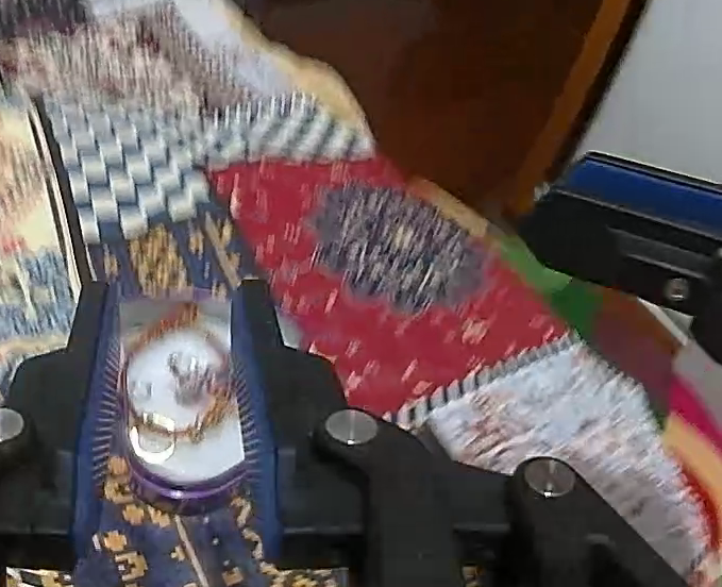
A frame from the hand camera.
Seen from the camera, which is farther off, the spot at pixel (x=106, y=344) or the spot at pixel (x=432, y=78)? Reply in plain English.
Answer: The spot at pixel (x=432, y=78), I'd say.
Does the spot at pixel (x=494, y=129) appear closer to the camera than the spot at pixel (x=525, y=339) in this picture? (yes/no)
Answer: no
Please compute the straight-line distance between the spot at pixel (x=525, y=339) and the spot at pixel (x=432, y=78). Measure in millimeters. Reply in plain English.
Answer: The distance is about 1636 millimetres.
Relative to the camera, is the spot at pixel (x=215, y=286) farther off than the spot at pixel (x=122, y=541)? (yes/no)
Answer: yes
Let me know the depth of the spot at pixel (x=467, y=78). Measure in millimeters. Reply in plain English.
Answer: Somewhere near 1936 millimetres.
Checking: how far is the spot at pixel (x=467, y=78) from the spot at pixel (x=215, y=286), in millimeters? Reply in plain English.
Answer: That's roughly 1766 millimetres.
